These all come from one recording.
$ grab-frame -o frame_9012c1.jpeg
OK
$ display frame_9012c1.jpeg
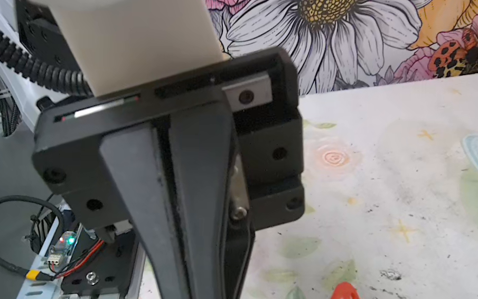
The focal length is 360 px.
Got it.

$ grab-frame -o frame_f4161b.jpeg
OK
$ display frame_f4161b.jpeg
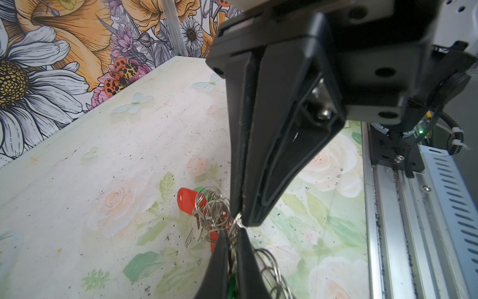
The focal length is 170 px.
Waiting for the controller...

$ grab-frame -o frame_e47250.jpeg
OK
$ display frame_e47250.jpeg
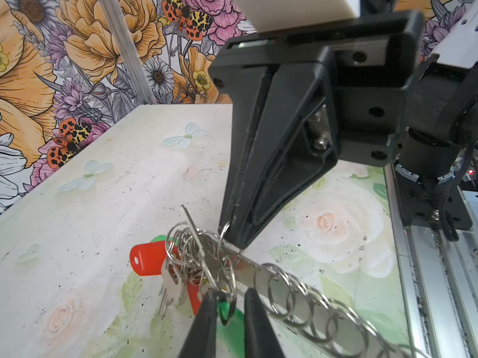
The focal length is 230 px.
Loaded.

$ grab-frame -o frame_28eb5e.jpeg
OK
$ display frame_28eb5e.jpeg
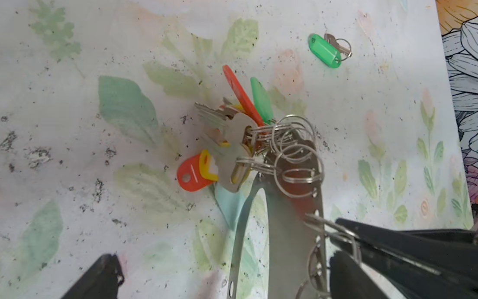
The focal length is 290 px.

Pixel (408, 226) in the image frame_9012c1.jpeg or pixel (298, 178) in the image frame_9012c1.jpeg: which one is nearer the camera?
pixel (298, 178) in the image frame_9012c1.jpeg
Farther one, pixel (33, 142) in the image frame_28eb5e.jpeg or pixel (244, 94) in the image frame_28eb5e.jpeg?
pixel (244, 94) in the image frame_28eb5e.jpeg
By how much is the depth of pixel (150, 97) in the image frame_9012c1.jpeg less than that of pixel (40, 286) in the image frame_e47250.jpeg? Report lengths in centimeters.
19.8 centimeters
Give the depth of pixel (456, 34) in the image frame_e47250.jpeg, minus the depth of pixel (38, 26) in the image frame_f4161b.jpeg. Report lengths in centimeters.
-14.2 centimeters
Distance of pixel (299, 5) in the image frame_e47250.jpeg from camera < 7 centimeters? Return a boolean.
false
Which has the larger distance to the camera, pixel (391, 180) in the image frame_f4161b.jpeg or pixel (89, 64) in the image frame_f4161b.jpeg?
pixel (89, 64) in the image frame_f4161b.jpeg
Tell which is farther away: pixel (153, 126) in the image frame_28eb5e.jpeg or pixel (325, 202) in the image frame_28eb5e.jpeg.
pixel (325, 202) in the image frame_28eb5e.jpeg
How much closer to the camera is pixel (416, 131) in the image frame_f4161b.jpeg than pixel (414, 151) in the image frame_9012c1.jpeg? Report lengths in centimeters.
15.9 centimeters
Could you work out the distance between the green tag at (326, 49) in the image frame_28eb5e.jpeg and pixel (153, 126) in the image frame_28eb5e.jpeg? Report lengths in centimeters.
approximately 21.0 centimeters
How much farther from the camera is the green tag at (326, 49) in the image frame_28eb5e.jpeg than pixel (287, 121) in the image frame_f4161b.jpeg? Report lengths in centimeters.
23.8 centimeters
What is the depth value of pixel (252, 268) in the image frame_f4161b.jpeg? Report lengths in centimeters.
approximately 6.6 centimeters
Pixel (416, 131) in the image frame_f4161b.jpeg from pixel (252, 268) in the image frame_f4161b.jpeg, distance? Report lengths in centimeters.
approximately 43.3 centimeters
